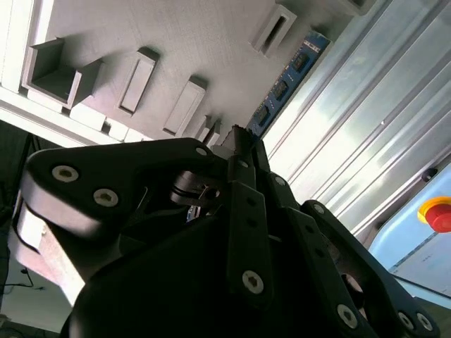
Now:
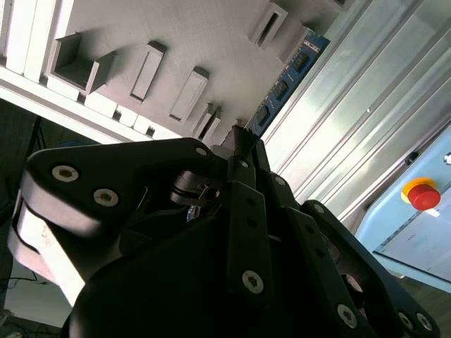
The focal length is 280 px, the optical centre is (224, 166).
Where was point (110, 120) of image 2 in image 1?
[98, 133]
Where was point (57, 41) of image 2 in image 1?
[32, 48]
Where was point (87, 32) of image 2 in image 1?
[70, 38]
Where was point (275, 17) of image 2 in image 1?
[281, 21]
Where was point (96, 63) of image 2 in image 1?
[78, 73]
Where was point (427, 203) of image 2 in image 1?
[447, 225]
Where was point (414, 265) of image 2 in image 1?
[427, 286]
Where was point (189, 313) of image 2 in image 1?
on the gripper
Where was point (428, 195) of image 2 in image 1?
[448, 217]
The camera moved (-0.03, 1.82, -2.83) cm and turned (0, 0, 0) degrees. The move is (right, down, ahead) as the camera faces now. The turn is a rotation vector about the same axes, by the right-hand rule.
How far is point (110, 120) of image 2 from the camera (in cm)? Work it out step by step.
Match in image 1: (98, 133)
Lens distortion: small
With the camera's turn undone = (98, 133) rotated by (0, 0, 0) degrees = (98, 133)
Disparity in y = 133 - 120 = 13 px
Pixels from centre = 133 - 166 = -33 px
Depth = (focal length · move down - pixels from centre · move ahead) / disparity = (280 · 1.82 - (-33) · (-2.83)) / 13 = (509.6 - 93.39) / 13 = 416.21 / 13 = 32.0 cm
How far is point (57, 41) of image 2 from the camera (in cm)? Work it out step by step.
Match in image 1: (32, 48)
Lens distortion: small
With the camera's turn undone = (32, 48) rotated by (0, 0, 0) degrees = (32, 48)
Disparity in x = 32 - 57 = -25 px
Pixels from centre = 32 - 224 = -192 px
Depth = (focal length · move right - pixels from centre · move ahead) / disparity = (280 · (-0.03) - (-192) · (-2.83)) / (-25) = (-8.4 - 543.36) / (-25) = -551.76 / (-25) = 22.1 cm
